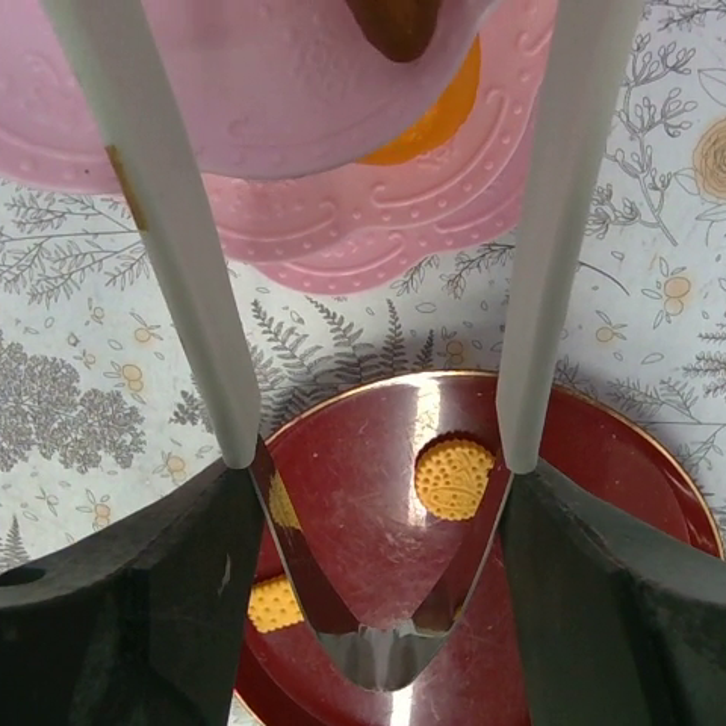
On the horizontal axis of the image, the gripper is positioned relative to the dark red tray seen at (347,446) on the right.
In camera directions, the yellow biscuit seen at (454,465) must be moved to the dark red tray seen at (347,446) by 5.9cm to the left, 0.9cm up and 1.2cm forward.
